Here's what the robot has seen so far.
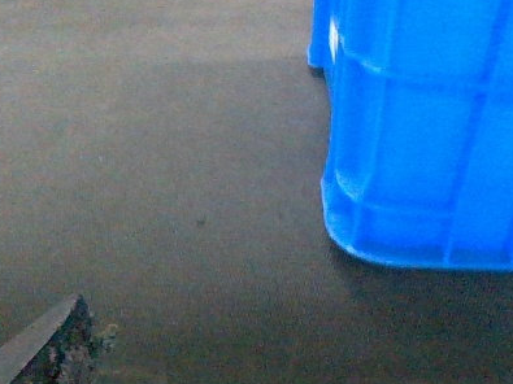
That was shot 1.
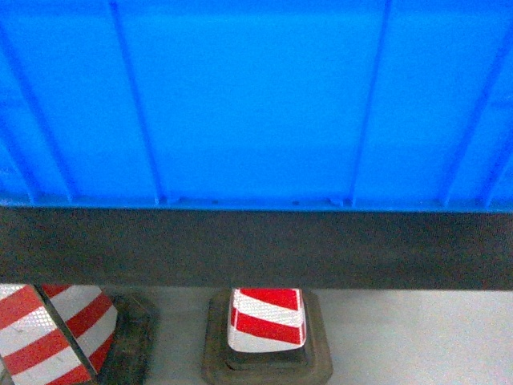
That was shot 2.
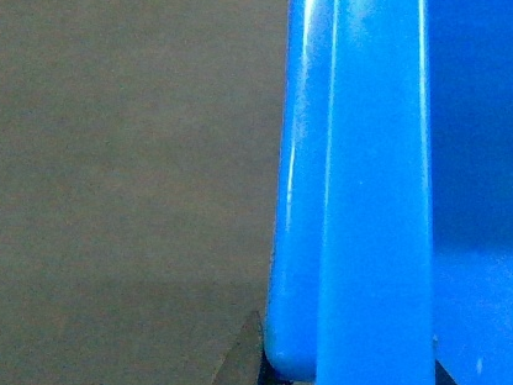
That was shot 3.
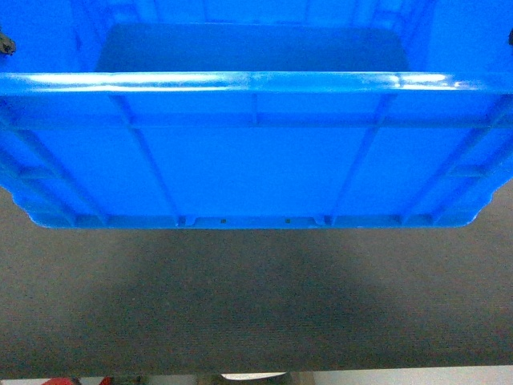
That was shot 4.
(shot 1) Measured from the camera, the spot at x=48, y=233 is 10.3 in away.
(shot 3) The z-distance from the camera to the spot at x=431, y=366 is 2.4 in.
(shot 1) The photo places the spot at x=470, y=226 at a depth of 8.7 in.
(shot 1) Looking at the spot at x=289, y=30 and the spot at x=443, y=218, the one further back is the spot at x=289, y=30.
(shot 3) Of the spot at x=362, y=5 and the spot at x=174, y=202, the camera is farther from the spot at x=174, y=202.
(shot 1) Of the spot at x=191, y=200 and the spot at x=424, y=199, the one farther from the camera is the spot at x=191, y=200.
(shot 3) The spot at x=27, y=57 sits 25.6 in from the camera.
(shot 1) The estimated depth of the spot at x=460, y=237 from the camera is 8.8 in.
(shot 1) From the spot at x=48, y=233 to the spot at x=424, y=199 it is 7.0 in.
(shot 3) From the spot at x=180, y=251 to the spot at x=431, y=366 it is 14.9 in.
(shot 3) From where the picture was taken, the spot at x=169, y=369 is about 14.0 in away.
